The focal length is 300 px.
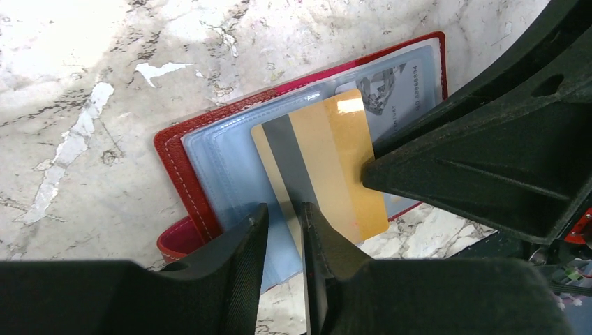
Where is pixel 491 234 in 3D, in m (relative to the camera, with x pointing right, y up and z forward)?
(0.165, -0.054, 0.258)

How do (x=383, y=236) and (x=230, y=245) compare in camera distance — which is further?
(x=383, y=236)

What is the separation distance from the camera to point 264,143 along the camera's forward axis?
137 mm

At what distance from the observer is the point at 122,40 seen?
4.41 inches

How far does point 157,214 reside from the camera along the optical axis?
13.7 cm

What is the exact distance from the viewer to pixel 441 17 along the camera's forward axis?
168 mm

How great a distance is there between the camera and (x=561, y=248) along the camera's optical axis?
0.299m

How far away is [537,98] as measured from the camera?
0.338 feet

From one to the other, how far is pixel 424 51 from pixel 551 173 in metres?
0.084

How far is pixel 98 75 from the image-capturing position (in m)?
0.112

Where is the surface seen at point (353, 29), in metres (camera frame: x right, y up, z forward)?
(0.027, 0.070, 0.149)

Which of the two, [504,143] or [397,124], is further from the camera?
[397,124]

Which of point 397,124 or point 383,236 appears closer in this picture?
point 397,124

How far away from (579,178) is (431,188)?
52mm

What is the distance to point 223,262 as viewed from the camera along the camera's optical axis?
0.075 meters

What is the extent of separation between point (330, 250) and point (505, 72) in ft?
0.354

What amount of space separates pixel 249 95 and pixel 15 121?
0.086 metres

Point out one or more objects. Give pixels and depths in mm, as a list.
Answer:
- open card holder (169, 150): 126 mm
- gold card (328, 167): 151 mm
